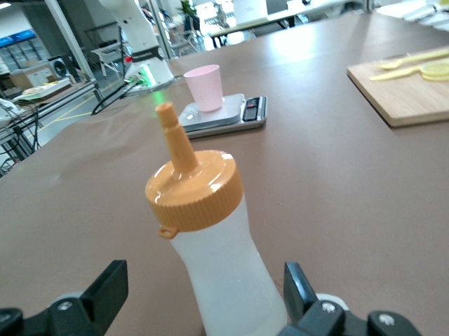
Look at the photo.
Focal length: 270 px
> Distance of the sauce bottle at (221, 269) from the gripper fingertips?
around 0.012 m
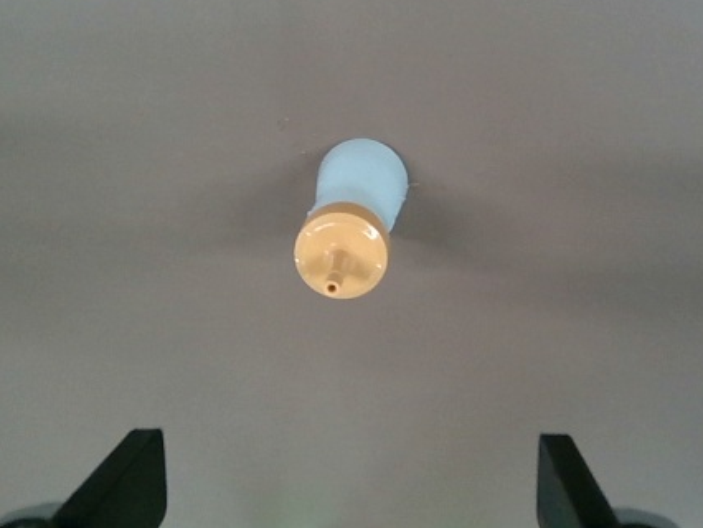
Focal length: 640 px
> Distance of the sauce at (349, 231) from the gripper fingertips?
around 0.199 m
